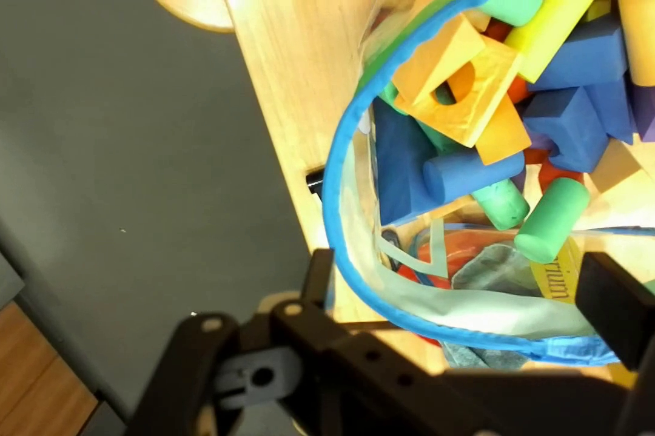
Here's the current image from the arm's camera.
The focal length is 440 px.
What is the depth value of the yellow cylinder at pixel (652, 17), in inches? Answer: 12.5 in
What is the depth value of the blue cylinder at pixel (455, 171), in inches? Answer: 14.2 in
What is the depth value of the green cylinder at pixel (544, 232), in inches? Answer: 15.2 in
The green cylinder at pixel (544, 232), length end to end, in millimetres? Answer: 83 mm
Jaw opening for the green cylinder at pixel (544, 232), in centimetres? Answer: 3.6 cm
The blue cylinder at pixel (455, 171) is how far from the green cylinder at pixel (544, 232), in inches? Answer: 3.9 in
